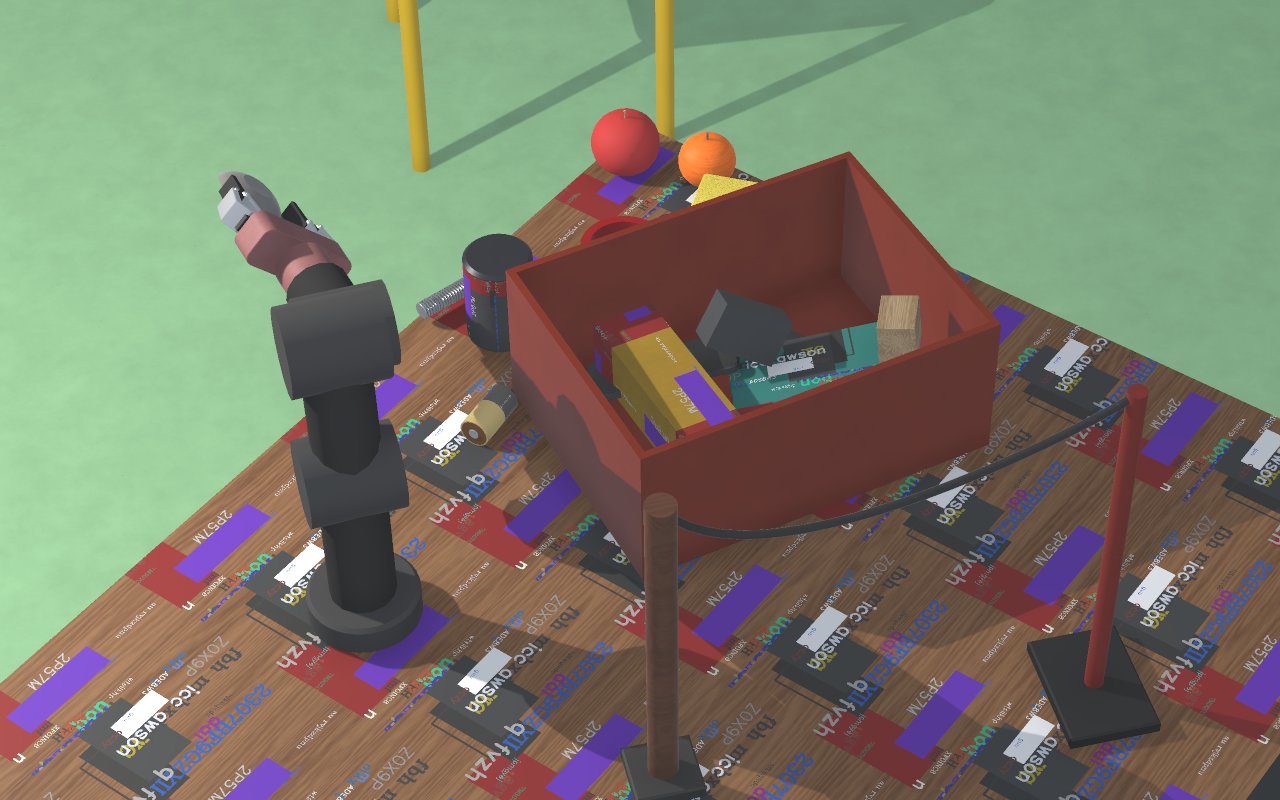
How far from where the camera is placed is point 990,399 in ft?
9.694

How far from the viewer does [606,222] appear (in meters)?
3.218

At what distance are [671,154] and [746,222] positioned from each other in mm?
304

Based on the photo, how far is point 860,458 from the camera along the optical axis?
2917mm

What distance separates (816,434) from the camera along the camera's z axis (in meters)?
2.858

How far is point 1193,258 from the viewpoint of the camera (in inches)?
169.91

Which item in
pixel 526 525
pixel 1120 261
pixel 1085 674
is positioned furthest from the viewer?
pixel 1120 261

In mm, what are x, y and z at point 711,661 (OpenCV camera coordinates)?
(69, 251, 2802)

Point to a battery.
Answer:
[489,415]

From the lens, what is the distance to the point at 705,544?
113.73 inches

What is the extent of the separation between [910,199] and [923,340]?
1.398 m

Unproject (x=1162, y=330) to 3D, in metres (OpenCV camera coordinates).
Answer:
(0.753, -0.100, 4.207)

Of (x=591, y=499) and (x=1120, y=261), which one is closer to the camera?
(x=591, y=499)

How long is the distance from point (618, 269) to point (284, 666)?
0.546m

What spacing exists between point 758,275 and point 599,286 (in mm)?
199

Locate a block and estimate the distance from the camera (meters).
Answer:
[744,327], 2.944 meters

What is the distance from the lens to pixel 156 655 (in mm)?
2815

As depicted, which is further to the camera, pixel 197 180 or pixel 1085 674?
pixel 197 180

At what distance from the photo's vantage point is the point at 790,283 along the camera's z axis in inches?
124.16
